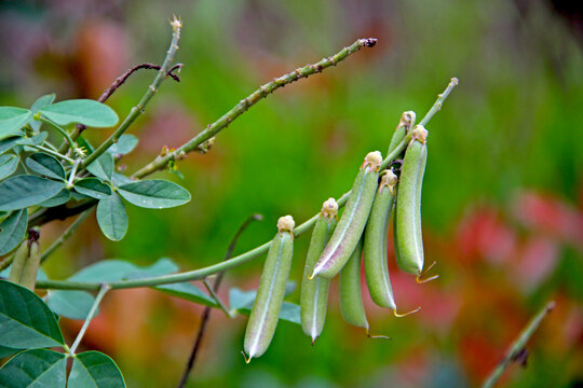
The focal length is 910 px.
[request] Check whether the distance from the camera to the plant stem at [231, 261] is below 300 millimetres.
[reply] yes
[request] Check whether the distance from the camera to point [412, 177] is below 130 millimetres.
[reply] no
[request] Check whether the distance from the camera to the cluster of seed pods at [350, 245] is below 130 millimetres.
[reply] no
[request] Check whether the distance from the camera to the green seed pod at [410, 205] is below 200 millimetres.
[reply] no
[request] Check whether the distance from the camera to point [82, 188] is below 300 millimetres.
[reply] yes
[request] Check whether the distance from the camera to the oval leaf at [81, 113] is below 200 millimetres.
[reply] no
